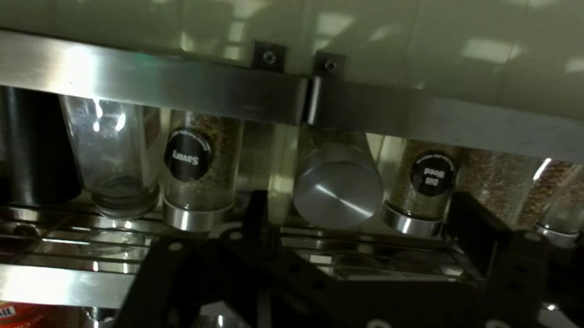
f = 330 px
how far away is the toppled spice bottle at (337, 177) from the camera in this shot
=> 0.155 meters.
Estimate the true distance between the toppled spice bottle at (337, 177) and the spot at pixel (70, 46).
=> 0.137 meters.
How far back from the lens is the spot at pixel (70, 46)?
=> 0.154 meters.
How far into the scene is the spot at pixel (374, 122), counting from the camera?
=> 0.175 meters.
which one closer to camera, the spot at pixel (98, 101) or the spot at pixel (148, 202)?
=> The spot at pixel (98, 101).
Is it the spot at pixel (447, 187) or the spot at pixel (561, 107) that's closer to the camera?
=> The spot at pixel (447, 187).
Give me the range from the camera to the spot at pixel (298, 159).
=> 0.178 meters.
